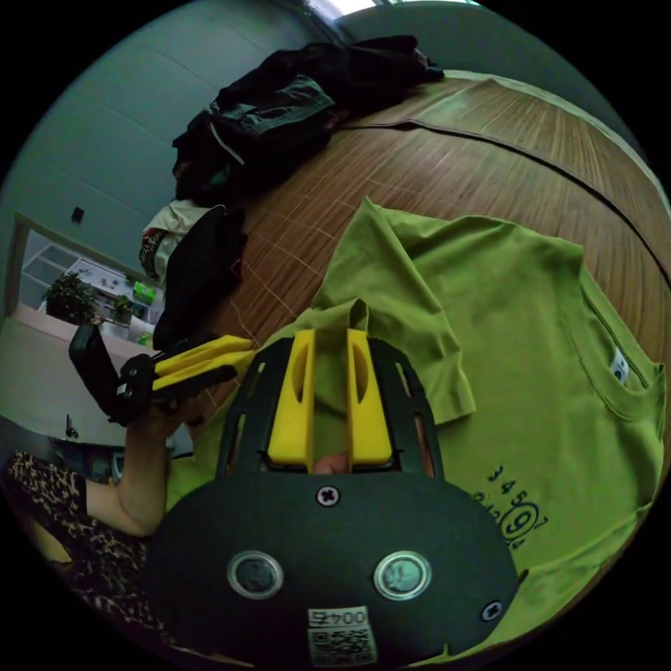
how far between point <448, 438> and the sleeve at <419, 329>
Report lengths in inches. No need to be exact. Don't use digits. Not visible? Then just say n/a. four inches
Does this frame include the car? nope
